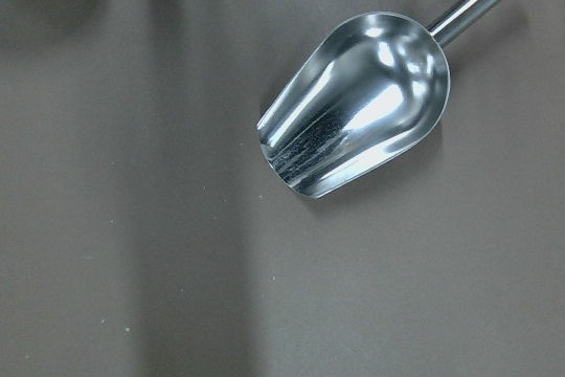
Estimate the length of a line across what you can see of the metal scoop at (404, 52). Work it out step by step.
True size ≈ 8.0 cm
Edges: (365, 13), (448, 97)
Size in pixels = sqrt((448 - 365)^2 + (97 - 13)^2) = 118 px
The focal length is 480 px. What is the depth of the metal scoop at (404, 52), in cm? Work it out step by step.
Depth = focal length * true size / size in pixels = 480 * 8.0 / 118 = 32.5 cm
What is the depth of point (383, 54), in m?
0.34
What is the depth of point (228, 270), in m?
0.37
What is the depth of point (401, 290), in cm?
36.8
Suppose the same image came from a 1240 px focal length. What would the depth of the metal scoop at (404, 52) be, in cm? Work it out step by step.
Depth = focal length * true size / size in pixels = 1240 * 8.0 / 118 = 84.1 cm
